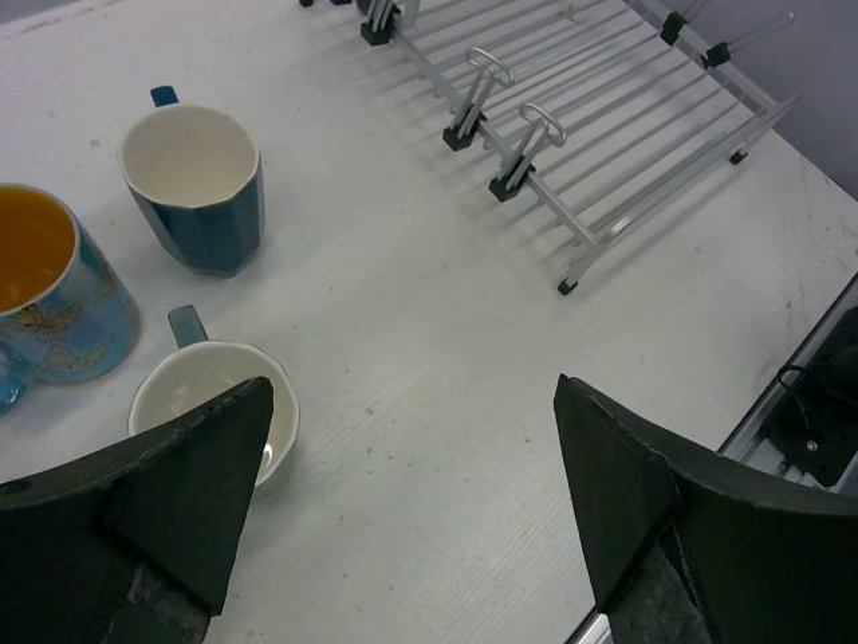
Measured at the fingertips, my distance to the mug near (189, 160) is 10.5 in.
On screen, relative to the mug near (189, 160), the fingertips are lower.
